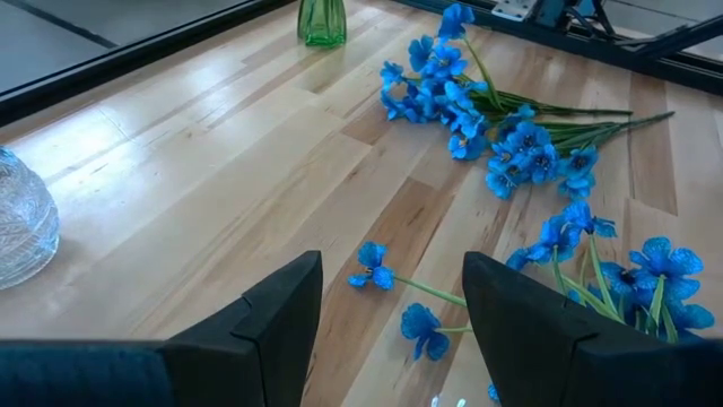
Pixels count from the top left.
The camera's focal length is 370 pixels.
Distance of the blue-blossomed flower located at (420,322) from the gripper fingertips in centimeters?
11.4 centimetres
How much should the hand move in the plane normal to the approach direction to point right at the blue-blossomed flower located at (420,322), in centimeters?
Right 2.2 centimetres; down 7.9 centimetres
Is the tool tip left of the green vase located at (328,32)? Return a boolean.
False
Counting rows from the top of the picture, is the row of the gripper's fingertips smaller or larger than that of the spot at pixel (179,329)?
Smaller
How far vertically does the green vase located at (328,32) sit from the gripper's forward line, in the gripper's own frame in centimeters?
Up 10.7 centimetres
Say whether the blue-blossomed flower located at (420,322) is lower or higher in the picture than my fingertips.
Lower
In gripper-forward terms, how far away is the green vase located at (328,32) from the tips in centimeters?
41.6 centimetres
